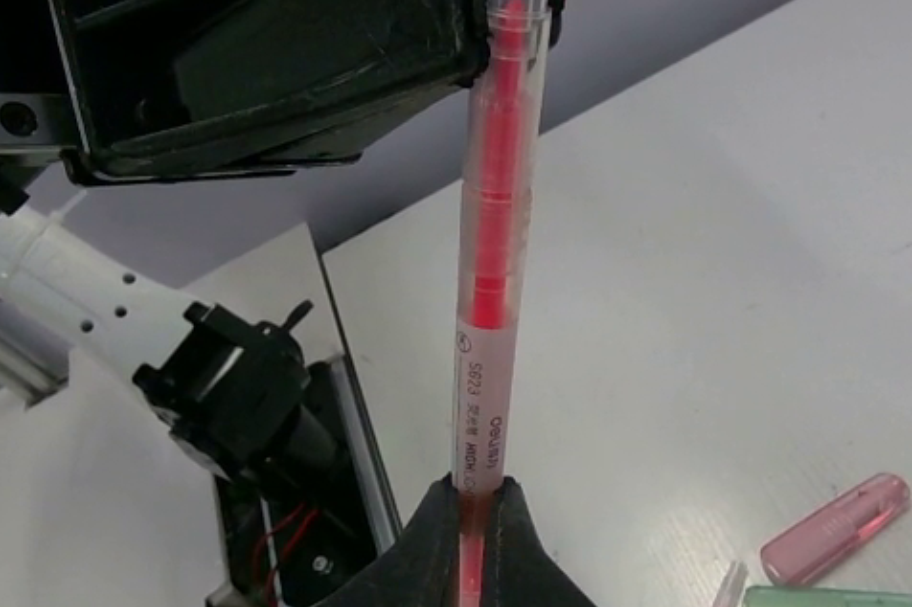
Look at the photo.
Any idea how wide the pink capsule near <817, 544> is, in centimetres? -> 2.5 centimetres
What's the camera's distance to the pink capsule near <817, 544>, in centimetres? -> 38.3 centimetres
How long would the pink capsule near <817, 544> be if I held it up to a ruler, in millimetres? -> 87 millimetres
